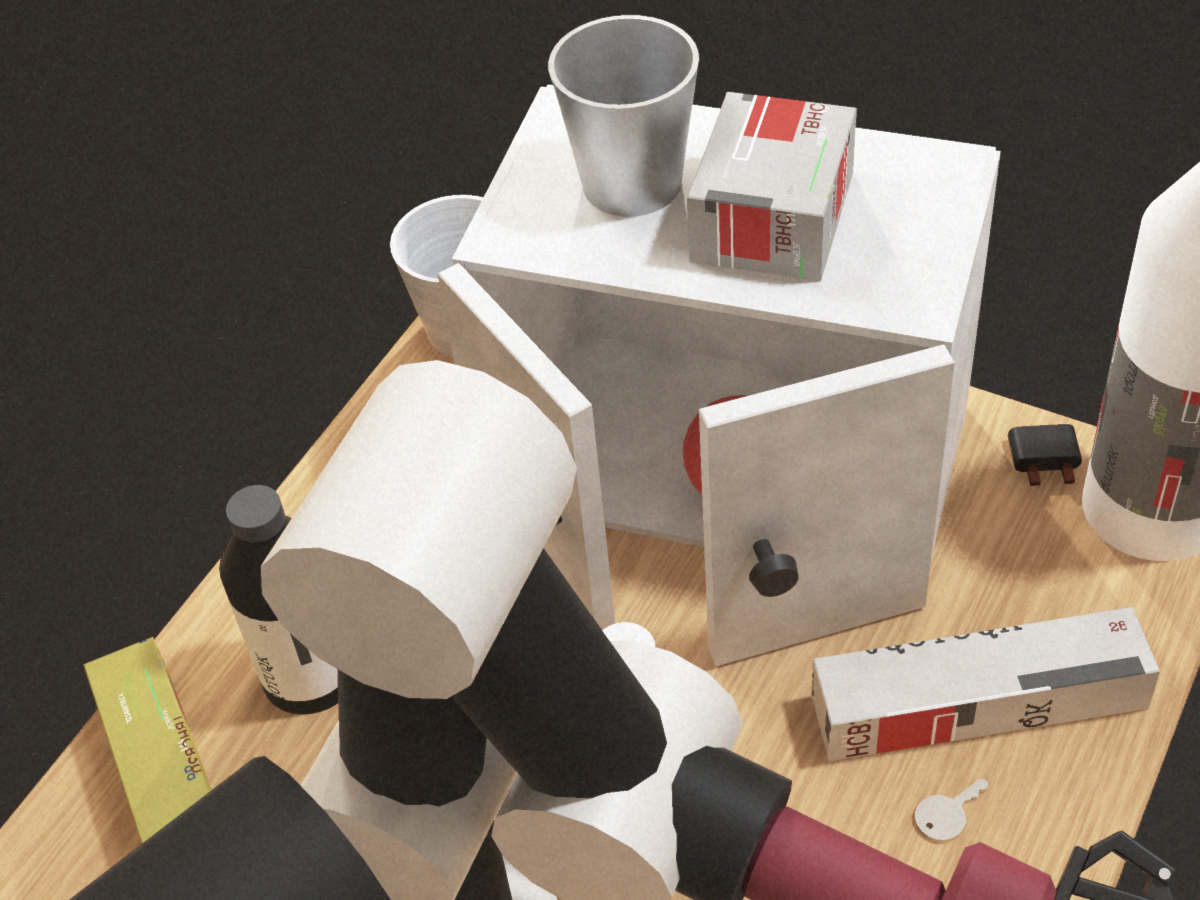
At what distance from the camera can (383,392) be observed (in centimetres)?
65.7

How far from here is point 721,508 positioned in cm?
96.0

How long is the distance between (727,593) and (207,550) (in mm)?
1415

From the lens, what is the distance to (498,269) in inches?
39.28

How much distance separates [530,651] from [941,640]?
422 mm

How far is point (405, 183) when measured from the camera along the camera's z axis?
2.759m

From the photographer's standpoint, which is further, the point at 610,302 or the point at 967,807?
the point at 610,302

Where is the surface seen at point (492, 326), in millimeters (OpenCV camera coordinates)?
(-58, -67, 965)

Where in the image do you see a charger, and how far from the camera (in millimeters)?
(1045, 450), 1150 millimeters

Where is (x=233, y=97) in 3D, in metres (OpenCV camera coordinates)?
(-0.605, -0.582, 2.931)

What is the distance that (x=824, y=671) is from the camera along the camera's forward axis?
1021 mm

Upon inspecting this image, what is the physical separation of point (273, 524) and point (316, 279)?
5.600 ft

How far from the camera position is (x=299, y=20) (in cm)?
306.0

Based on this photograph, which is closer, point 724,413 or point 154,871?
point 154,871

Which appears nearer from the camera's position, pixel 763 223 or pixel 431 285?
pixel 763 223

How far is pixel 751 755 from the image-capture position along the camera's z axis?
1034 millimetres

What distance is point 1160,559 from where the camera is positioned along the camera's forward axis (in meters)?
1.104

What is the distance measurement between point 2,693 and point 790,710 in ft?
4.662
